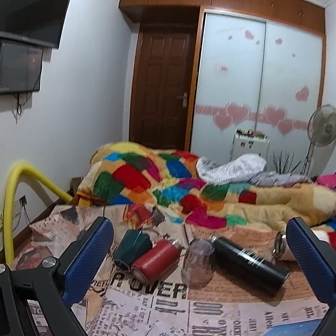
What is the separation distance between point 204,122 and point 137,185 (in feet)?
5.25

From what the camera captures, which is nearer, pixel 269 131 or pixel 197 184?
pixel 197 184

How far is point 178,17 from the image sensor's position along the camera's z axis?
2.19m

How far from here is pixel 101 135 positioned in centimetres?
239.8

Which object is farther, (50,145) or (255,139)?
(255,139)

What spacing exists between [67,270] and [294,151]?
8.434ft

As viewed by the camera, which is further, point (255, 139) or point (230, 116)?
point (230, 116)

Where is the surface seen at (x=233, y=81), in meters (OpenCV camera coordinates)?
(0.703, -0.962, 2.053)

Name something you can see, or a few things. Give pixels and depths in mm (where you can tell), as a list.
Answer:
- patchwork blanket (199, 192)
- black flask (249, 261): 379 mm
- dark green cup (132, 245): 437 mm
- yellow pipe (9, 198)
- clear glass cup (198, 261)
- red flask (156, 259): 410 mm

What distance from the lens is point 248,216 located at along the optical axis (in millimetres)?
791

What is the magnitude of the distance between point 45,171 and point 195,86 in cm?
169.7

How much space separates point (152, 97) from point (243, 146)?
158.6cm

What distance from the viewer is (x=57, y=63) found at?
1.30 m

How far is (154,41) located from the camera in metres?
2.60

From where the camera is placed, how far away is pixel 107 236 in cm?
11.0

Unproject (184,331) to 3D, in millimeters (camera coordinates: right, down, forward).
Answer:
(17, 299, 290)

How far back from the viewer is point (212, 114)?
87.22 inches

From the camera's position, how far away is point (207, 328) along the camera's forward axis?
292 millimetres
